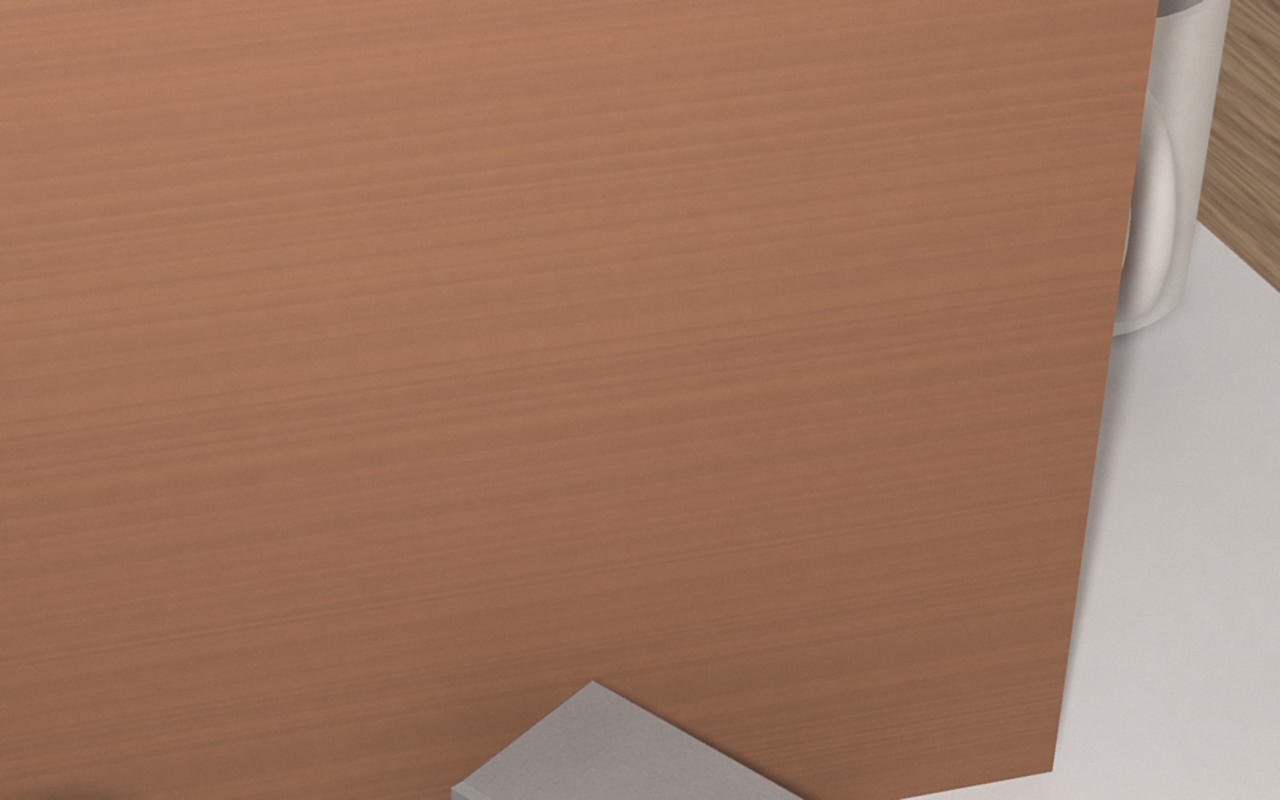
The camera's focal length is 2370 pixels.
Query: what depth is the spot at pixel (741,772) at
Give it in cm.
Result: approximately 38.4 centimetres
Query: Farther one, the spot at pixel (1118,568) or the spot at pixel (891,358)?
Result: the spot at pixel (1118,568)
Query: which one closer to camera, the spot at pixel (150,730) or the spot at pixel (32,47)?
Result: the spot at pixel (32,47)
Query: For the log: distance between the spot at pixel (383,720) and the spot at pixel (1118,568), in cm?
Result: approximately 18.0 centimetres
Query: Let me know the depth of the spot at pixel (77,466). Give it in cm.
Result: approximately 36.5 centimetres
